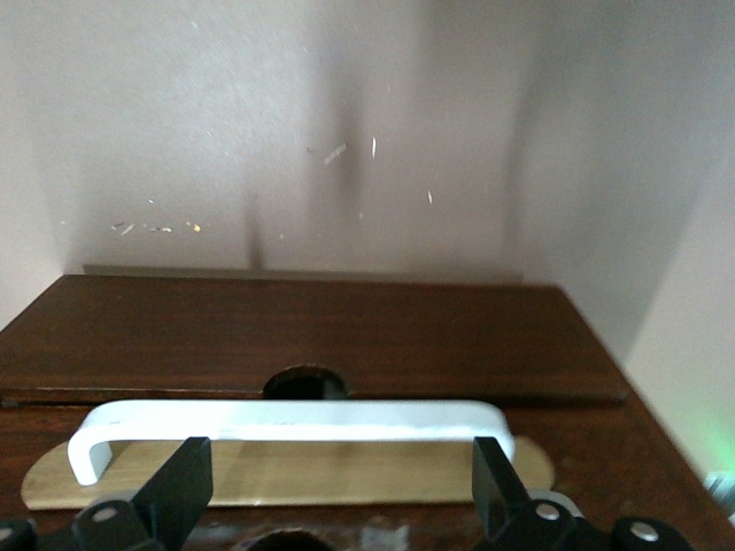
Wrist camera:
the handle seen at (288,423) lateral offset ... 1.9 centimetres to the left
